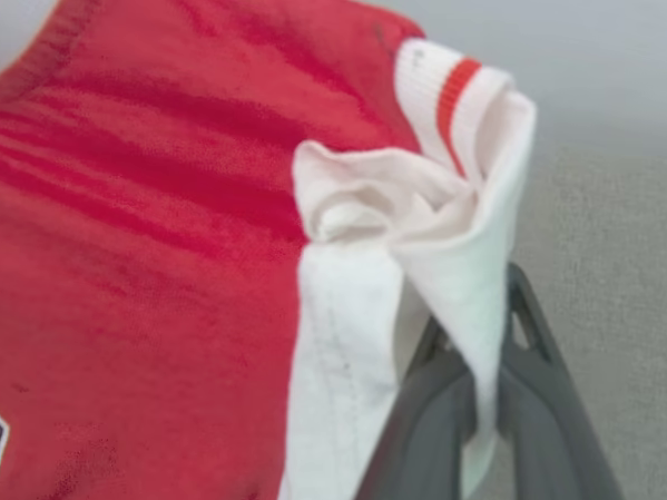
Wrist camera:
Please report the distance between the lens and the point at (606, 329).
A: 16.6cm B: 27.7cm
B
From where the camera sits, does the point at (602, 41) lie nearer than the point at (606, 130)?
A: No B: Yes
B
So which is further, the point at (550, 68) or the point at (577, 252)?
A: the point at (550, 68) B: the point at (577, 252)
A
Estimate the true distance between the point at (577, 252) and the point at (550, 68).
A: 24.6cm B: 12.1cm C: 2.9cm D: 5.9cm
A
